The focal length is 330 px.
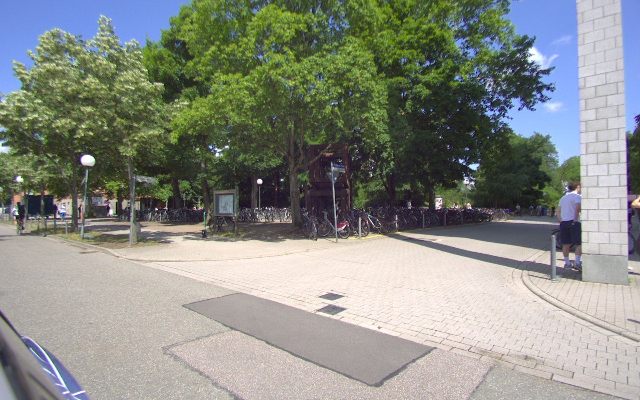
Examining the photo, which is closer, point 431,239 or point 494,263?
point 494,263

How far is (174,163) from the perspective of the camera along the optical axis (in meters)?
21.2

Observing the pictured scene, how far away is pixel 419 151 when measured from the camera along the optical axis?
17743 mm

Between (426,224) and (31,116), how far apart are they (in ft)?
66.7

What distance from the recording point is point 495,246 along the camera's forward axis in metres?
12.0

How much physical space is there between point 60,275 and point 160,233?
41.2ft

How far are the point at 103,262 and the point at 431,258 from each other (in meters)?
9.70

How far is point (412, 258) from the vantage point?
370 inches

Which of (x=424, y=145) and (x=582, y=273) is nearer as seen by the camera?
(x=582, y=273)

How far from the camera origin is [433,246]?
38.9 ft

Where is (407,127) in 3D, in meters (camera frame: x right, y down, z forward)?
(4.03, -3.02, 14.55)

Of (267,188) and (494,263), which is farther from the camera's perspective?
(267,188)

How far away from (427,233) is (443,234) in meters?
0.81

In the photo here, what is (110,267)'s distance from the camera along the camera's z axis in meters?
9.05

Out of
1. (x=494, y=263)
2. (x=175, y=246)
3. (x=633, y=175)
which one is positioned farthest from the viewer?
(x=175, y=246)

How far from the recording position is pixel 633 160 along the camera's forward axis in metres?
5.69

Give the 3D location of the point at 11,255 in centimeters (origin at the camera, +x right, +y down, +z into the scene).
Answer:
(-1054, 191, 1156)

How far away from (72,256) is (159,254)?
299 cm

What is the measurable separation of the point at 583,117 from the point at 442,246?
6363 mm

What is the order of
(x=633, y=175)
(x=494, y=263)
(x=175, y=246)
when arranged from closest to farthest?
(x=633, y=175)
(x=494, y=263)
(x=175, y=246)

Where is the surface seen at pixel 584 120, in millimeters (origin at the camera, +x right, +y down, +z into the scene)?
(5233, -1476, 6463)

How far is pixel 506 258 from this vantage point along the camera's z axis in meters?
9.24

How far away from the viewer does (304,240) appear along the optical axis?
1430 centimetres
